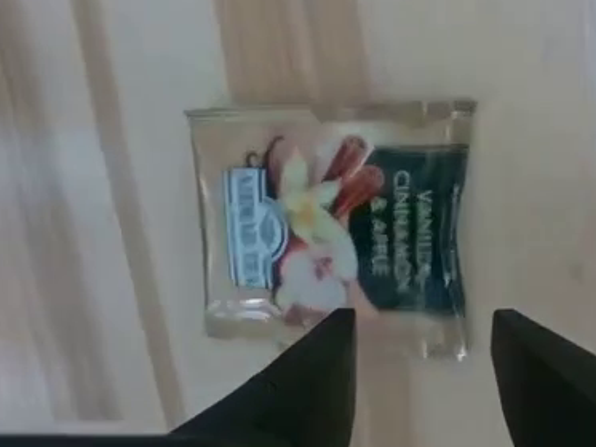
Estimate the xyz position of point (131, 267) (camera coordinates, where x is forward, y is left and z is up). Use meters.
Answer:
(0.166, 0.049, -0.013)

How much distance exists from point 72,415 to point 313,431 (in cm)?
14.5

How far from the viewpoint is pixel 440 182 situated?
0.126 meters

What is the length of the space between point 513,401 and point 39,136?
0.153m

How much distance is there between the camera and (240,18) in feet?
0.462

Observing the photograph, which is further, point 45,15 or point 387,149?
point 45,15

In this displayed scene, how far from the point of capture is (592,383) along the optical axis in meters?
0.066

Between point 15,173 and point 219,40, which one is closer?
point 219,40

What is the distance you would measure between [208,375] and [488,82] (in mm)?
116

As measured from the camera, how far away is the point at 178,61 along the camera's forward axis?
0.149 meters

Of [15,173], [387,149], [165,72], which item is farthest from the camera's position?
[15,173]

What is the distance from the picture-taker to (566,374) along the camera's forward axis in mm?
69

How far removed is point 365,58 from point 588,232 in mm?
70

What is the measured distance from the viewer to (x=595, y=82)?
0.112m

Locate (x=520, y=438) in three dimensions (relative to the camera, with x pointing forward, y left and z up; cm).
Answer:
(8.6, -3.9, -3.8)

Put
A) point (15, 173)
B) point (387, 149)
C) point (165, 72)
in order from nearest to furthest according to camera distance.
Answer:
point (387, 149)
point (165, 72)
point (15, 173)

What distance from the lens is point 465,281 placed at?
130 millimetres

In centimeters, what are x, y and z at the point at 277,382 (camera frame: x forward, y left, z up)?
(7.4, 0.3, -2.2)

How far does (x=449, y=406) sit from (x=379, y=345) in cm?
2.6

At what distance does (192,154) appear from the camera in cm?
15.2

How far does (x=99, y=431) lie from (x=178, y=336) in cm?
4.9

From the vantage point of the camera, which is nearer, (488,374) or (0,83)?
(488,374)

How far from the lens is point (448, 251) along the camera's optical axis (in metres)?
0.127
